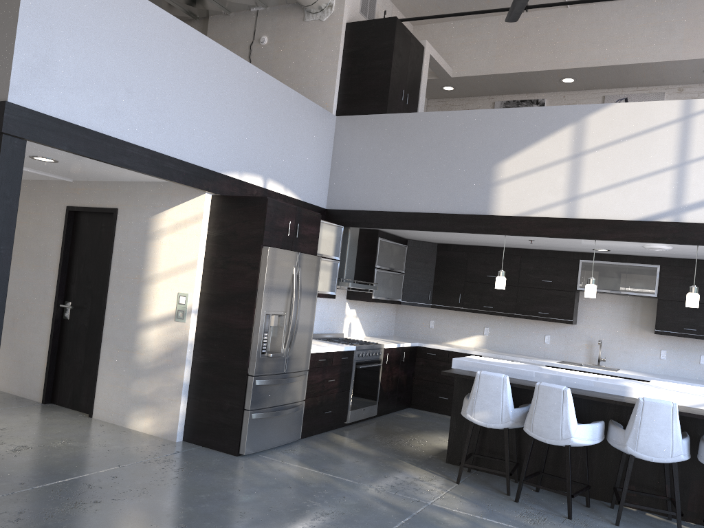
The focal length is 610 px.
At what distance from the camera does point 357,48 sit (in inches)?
281

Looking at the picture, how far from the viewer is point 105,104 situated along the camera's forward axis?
4373mm

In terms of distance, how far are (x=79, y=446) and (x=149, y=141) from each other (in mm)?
2488

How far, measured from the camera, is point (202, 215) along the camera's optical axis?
17.6 feet

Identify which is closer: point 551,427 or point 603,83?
point 551,427

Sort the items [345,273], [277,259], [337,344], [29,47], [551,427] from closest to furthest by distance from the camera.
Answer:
[29,47], [551,427], [277,259], [337,344], [345,273]

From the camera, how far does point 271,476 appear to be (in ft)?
15.2

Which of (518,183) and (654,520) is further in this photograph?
(518,183)

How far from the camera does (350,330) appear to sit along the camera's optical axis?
7919 mm

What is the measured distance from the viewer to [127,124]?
4.55m

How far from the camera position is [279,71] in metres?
7.57

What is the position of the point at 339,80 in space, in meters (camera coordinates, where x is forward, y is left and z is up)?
(7.22, 0.15, 2.29)

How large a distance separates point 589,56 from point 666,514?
5.49m

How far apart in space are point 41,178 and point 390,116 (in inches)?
149

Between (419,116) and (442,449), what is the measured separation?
352 cm

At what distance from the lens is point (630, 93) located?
8185 millimetres

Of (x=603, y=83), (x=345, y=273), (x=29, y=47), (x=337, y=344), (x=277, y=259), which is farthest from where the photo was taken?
(x=603, y=83)

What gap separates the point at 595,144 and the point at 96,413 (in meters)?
5.37

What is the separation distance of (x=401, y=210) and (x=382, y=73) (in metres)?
1.64

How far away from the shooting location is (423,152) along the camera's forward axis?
659cm

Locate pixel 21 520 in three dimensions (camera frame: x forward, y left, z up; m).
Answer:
(3.40, 1.84, -1.37)

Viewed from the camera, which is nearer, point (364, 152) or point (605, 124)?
point (605, 124)

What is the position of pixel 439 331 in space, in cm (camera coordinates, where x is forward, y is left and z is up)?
(878, -126, -84)
